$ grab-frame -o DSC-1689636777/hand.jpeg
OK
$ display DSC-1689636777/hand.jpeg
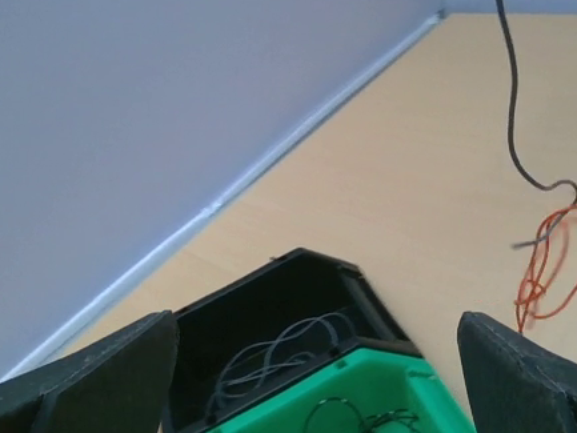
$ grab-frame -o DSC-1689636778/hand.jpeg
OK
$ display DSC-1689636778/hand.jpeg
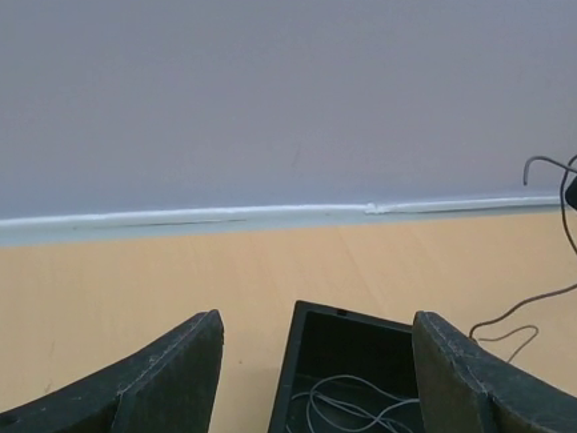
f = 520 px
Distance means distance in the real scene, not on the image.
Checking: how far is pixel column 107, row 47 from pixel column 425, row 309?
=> about 36.5 cm
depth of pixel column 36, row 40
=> about 42.3 cm
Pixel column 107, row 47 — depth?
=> about 43.9 cm
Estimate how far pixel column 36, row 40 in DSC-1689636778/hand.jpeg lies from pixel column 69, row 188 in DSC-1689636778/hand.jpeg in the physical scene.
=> about 14.1 cm
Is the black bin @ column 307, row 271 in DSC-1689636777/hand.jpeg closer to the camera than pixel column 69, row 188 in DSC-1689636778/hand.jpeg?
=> yes
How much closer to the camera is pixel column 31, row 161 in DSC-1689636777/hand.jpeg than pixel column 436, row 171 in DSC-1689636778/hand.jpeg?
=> 10.1 cm
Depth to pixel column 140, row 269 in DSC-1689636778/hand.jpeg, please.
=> about 48.9 cm
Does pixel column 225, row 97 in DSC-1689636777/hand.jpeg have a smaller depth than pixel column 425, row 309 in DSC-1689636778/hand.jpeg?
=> no
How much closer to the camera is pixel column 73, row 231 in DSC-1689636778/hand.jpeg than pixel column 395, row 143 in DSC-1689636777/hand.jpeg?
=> 11.5 cm
